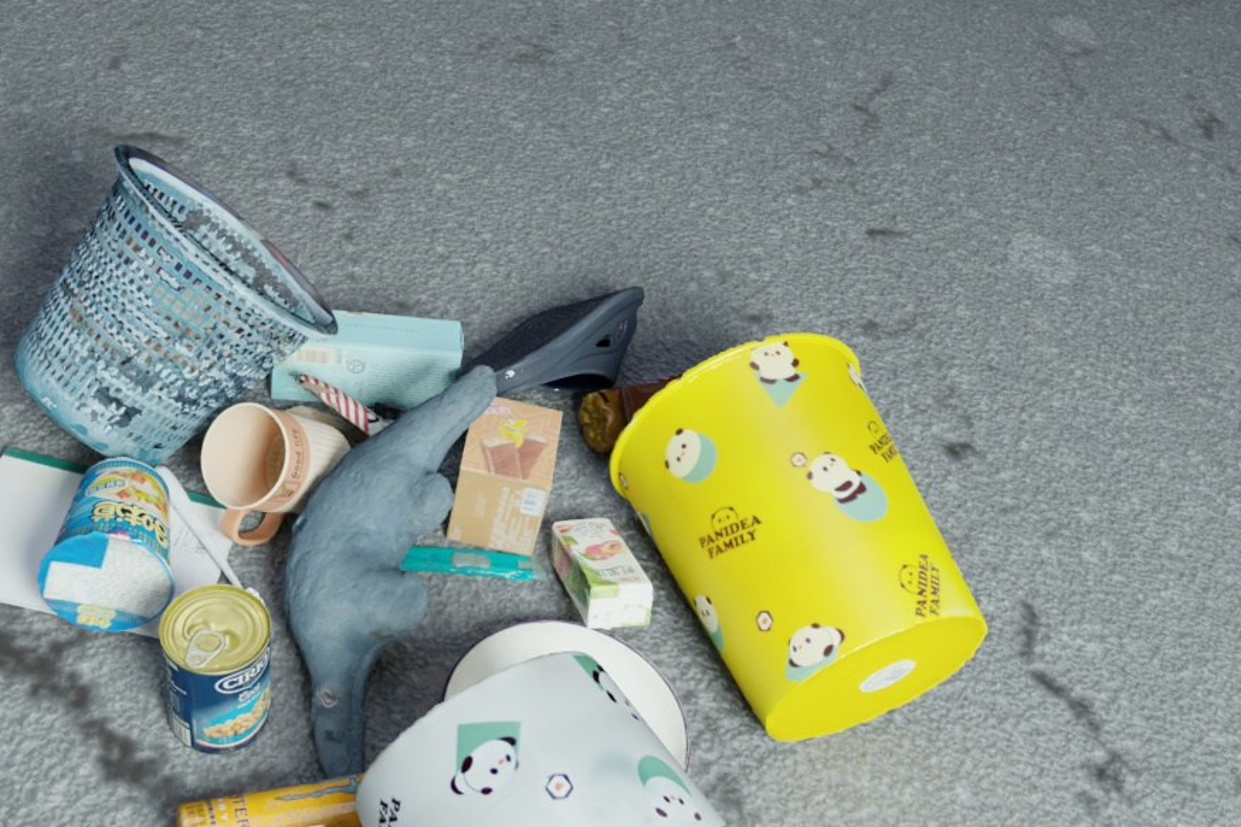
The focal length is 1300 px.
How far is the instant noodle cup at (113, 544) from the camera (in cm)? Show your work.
Edge pixels: (106, 458), (106, 632)
True size across the line of sight ~ 13.3 cm
Size in the image = 632 - 458 = 174 px
Depth = focal length * true size / size in the image = 1300 * 13.3 / 174 = 99.4 cm
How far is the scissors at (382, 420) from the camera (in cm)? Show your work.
Edge pixels: (357, 414), (517, 401)
True size across the line of sight ~ 14.6 cm
Size in the image = sqrt((517 - 357)**2 + (414 - 401)**2) = 161 px
Depth = focal length * true size / size in the image = 1300 * 14.6 / 161 = 117.9 cm
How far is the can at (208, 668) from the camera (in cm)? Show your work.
Edge pixels: (215, 583), (215, 753)
True size across the line of sight ~ 12.1 cm
Size in the image = 753 - 583 = 170 px
Depth = focal length * true size / size in the image = 1300 * 12.1 / 170 = 92.5 cm
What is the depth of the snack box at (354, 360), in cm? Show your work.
Edge pixels: (276, 366), (452, 380)
True size across the line of sight ~ 16.3 cm
Size in the image = sqrt((452 - 276)**2 + (380 - 366)**2) = 177 px
Depth = focal length * true size / size in the image = 1300 * 16.3 / 177 = 119.7 cm
